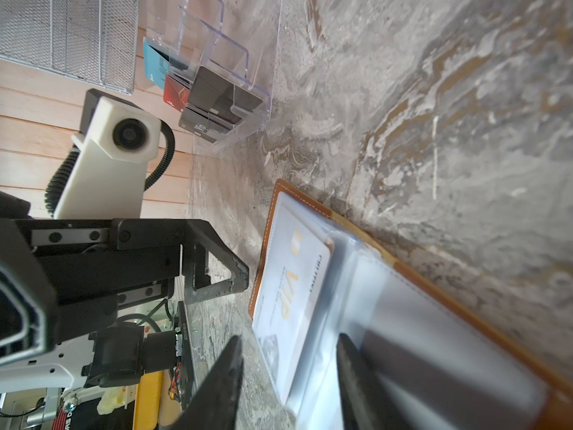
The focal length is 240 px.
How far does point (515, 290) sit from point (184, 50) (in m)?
0.270

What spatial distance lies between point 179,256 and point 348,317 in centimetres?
16.1

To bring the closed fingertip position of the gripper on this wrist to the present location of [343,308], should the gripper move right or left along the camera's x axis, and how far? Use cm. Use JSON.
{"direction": "right", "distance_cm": 2.4}

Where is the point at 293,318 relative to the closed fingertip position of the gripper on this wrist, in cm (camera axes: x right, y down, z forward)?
(0.4, 0.0, 2.8)

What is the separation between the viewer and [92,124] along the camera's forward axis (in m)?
0.149

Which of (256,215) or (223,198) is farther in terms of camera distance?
(223,198)

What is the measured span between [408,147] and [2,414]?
3.744 ft

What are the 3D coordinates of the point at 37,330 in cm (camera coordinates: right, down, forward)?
(-8.7, 3.8, 8.5)

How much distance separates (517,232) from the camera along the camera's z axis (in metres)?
0.061

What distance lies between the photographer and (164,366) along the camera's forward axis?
43.3cm

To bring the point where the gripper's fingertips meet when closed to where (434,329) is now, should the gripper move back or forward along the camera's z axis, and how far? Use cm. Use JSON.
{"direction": "back", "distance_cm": 2.4}

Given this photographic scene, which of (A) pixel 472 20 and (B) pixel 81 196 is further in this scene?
(B) pixel 81 196

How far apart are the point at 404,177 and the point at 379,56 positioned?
53 millimetres

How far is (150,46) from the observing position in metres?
0.245

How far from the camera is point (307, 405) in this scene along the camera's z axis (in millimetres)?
114

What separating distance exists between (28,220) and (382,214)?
0.641ft

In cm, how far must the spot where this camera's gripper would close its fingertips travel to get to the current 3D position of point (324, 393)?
3.0

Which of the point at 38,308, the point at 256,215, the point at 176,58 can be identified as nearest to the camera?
the point at 38,308

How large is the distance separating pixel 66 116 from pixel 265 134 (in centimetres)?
59.4

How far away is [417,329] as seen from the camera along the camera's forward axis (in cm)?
7.5

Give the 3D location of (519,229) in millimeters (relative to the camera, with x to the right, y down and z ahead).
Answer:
(59, 3, 60)

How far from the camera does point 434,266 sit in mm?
77

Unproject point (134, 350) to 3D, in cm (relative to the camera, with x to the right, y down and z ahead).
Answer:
(-25.4, 21.2, 40.6)

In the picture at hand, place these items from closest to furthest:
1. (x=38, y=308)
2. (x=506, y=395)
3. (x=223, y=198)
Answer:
(x=506, y=395) < (x=38, y=308) < (x=223, y=198)

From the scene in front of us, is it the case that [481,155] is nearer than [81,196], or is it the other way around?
[481,155]

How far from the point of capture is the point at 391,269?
8.4 centimetres

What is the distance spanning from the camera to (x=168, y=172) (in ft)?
2.184
